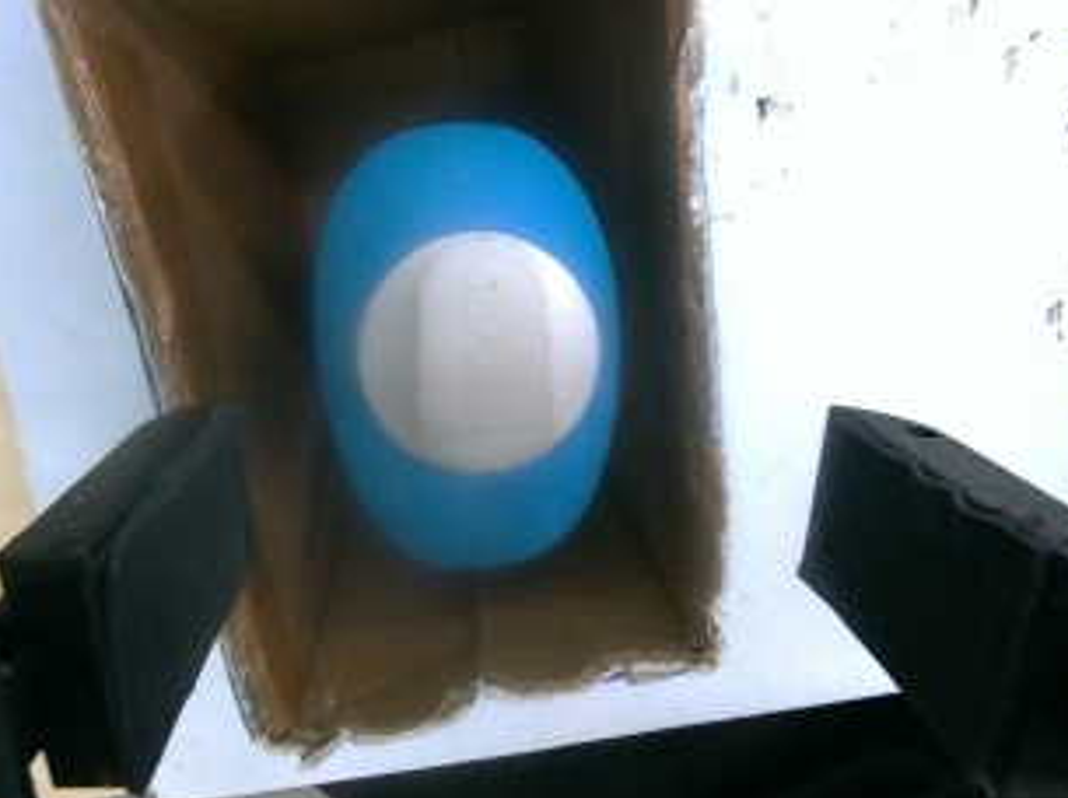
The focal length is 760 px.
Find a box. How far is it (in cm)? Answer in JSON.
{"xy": [236, 96], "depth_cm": 21.0}
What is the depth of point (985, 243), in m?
0.290
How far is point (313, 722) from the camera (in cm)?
16.3
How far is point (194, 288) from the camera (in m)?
0.151
